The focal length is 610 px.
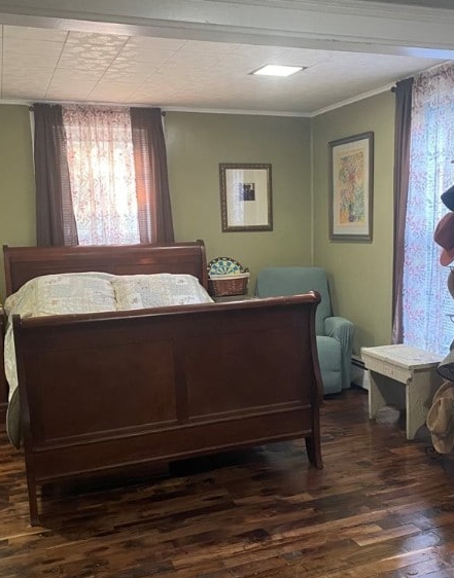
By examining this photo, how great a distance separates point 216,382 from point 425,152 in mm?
2202

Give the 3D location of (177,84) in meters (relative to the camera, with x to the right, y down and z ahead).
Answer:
(-0.34, -1.44, 4.39)

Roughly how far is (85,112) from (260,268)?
2009 mm

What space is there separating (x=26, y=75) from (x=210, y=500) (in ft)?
9.56

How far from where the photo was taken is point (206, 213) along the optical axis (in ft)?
17.9

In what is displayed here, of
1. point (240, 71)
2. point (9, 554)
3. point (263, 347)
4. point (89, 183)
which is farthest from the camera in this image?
point (89, 183)

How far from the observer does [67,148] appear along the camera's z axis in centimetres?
498

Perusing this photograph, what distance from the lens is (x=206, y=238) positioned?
548cm

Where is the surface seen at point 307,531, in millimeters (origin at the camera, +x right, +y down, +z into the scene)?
(368, 1112, 2719)

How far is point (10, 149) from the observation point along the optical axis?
4.93 metres

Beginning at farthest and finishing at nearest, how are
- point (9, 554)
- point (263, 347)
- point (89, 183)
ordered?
point (89, 183)
point (263, 347)
point (9, 554)

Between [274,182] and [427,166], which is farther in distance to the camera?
[274,182]

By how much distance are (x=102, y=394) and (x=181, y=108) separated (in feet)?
10.0

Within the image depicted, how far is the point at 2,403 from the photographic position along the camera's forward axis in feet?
14.7

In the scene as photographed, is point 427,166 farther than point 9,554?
Yes

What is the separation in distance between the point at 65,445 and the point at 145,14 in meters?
1.97

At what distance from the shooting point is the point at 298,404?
3404 mm

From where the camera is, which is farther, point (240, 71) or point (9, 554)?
point (240, 71)

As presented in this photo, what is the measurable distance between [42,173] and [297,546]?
139 inches

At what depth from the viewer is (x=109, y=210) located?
16.8 feet

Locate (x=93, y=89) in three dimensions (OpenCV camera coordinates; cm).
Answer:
(-96, -143, 452)

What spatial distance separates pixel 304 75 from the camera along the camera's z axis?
13.7 ft

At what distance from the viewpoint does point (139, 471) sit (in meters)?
3.42
